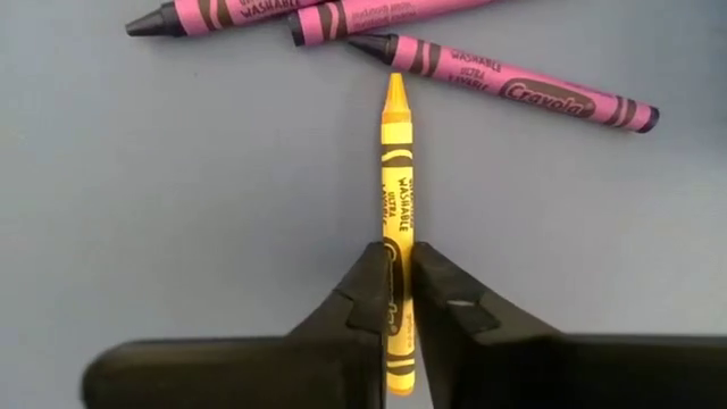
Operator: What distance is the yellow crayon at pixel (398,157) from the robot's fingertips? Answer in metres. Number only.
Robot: 0.033
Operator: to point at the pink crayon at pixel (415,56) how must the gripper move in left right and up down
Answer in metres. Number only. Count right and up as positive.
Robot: [+0.003, +0.058]
